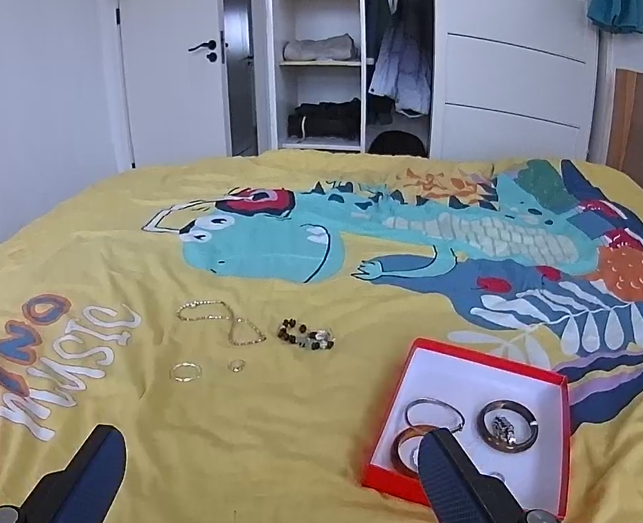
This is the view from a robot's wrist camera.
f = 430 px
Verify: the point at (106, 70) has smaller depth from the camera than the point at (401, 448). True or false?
False.

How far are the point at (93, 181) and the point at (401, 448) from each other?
244.3 centimetres.

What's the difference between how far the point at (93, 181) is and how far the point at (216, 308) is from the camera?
163.5 centimetres.

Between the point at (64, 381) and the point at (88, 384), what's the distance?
3.8 centimetres.

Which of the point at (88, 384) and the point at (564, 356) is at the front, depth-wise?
The point at (88, 384).

